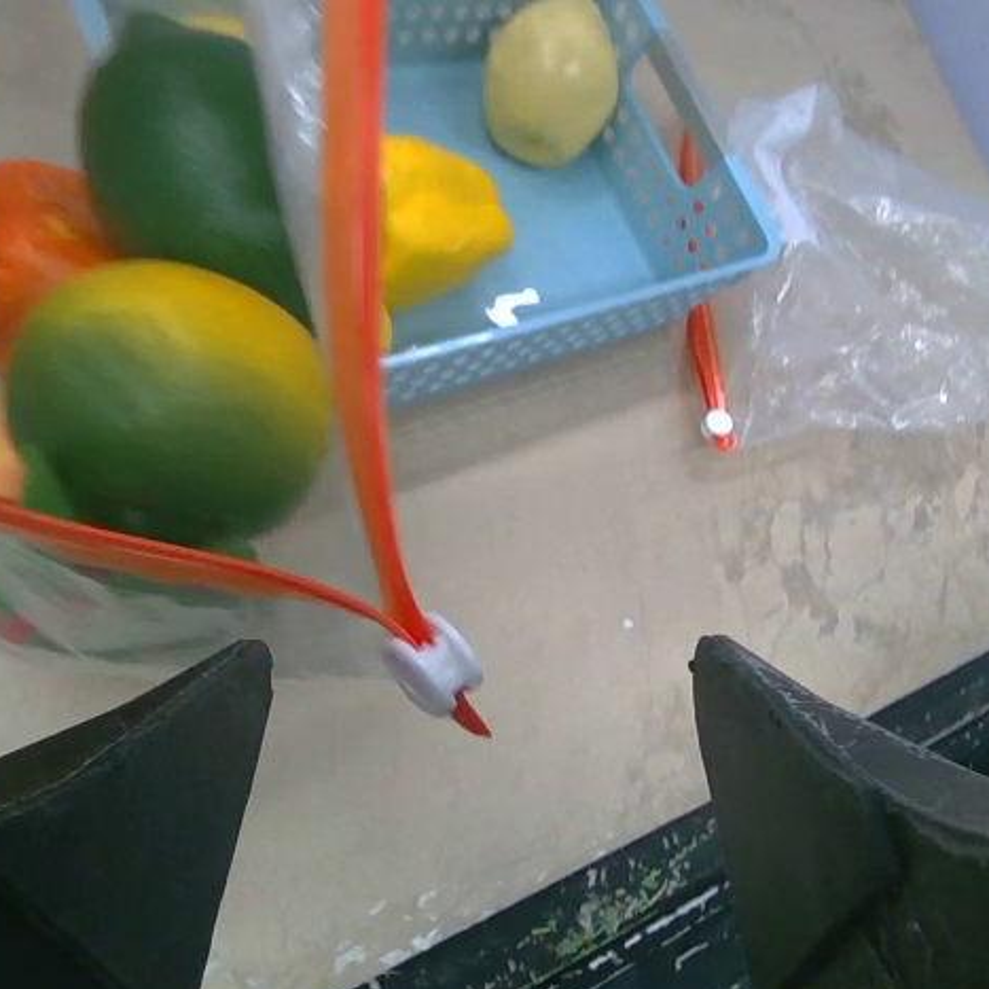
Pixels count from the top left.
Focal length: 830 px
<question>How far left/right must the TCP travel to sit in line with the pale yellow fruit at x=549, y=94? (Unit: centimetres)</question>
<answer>2.3 centimetres right</answer>
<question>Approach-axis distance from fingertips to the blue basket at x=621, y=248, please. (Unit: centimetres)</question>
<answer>36.8 centimetres</answer>
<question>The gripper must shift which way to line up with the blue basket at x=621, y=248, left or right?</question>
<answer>right</answer>
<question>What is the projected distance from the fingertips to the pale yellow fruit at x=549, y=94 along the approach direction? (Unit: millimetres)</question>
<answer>372 millimetres</answer>
